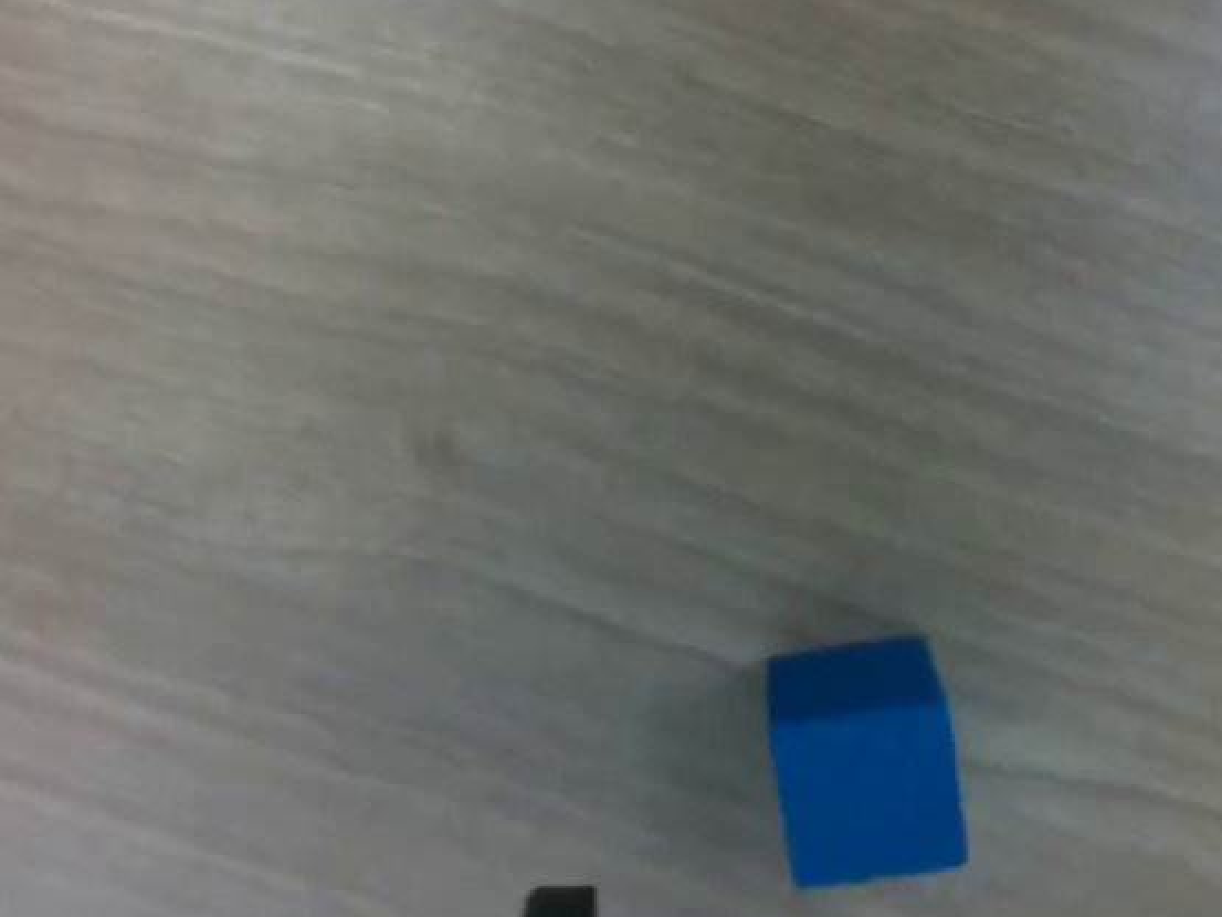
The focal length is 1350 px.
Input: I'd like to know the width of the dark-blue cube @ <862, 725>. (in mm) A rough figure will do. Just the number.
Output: 25
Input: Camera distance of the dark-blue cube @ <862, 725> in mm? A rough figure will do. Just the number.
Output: 187
